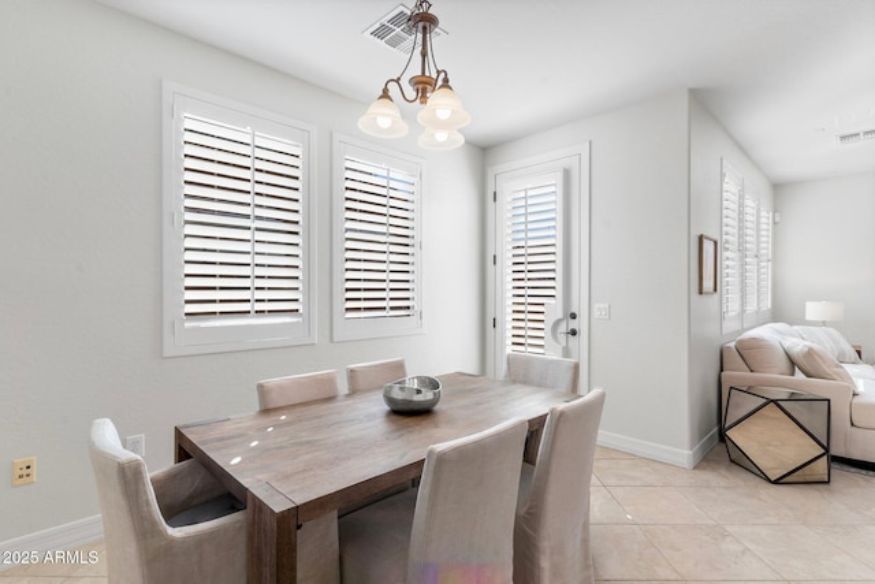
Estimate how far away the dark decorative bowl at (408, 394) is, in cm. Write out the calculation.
Opposite edges: (383, 398), (441, 391)
Actual size ≈ 25.1 cm
Apparent size = √((441 − 383)² + (398 − 391)²) = 58 px
Focal length ≈ 430 px
Distance from the camera = focal length × actual size / apparent size = 430 × 25.1 / 58 = 186.1 cm
